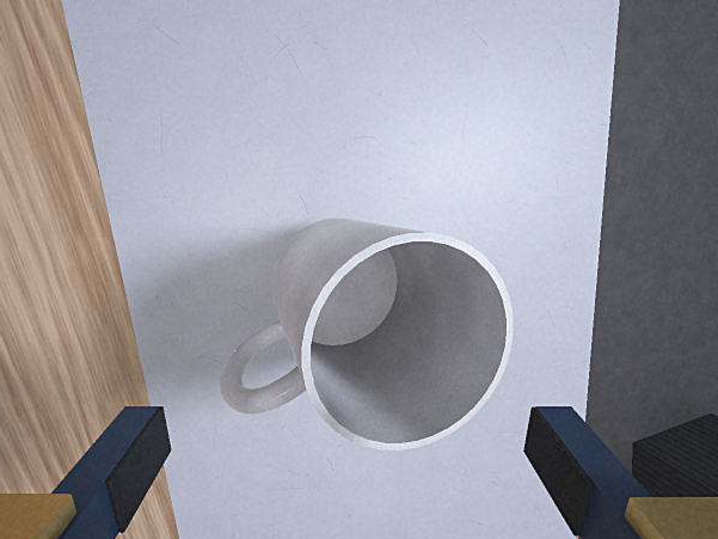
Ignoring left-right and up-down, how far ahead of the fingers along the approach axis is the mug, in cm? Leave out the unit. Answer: 13.0
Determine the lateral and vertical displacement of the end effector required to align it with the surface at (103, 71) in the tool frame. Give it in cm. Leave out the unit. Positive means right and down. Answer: [-12.1, -11.5]
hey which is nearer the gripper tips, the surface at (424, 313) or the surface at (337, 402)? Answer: surface at (337, 402)
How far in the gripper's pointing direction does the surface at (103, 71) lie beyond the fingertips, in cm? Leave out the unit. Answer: 12.1
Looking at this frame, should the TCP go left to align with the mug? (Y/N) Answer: N
